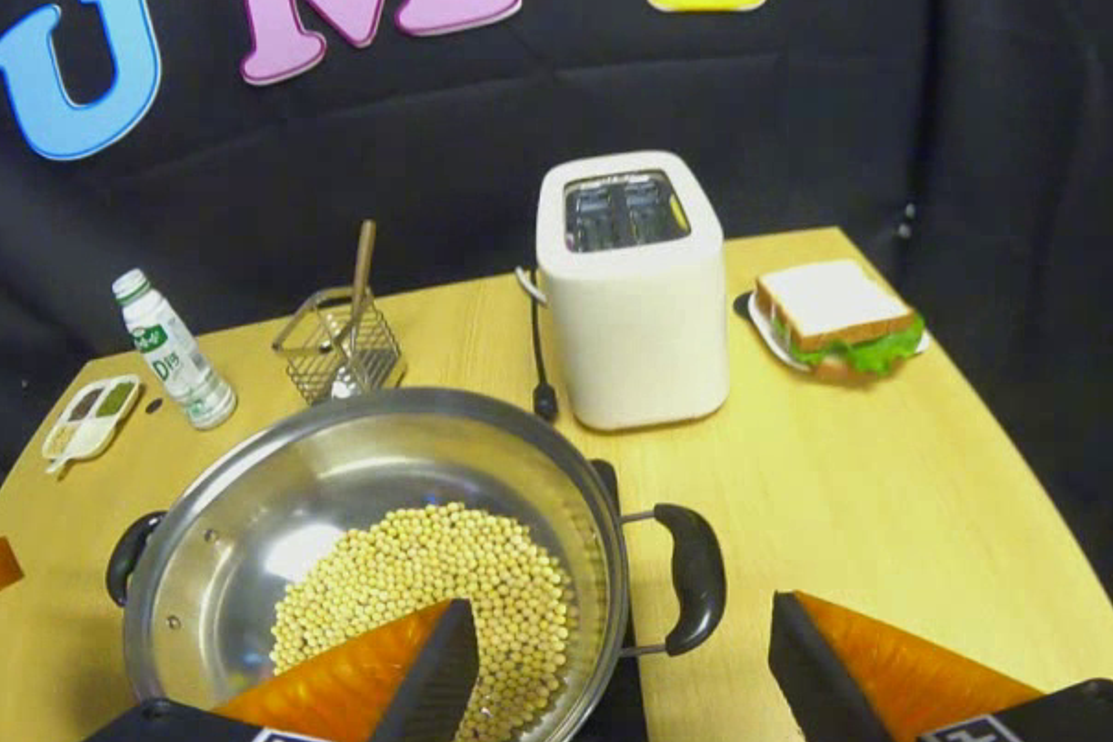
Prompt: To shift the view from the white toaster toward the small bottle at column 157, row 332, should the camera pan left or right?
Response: Left

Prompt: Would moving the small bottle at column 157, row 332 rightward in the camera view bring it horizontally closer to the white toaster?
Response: Yes

